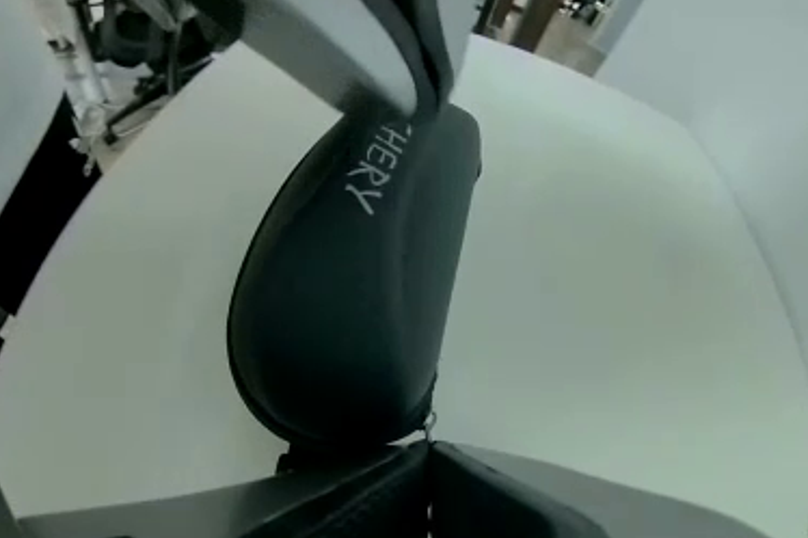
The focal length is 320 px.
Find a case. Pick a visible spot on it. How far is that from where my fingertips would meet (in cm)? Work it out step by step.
Where the fingertips would meet: at (417, 440), depth: about 10.7 cm
Case: at (351, 281), depth: about 9.9 cm
Forward = object depth - fingertip depth = 9.9 - 10.7 = -0.8 cm
Right of the fingertips: about -2.0 cm
Down from the fingertips: about -5.5 cm
Distance = sqrt(forward^2 + right^2 + down^2) = sqrt((-0.8)^2 + (-2.0)^2 + (-5.5)^2) = 5.9 cm
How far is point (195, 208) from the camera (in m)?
0.146
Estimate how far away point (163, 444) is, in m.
0.098
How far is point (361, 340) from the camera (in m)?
0.099
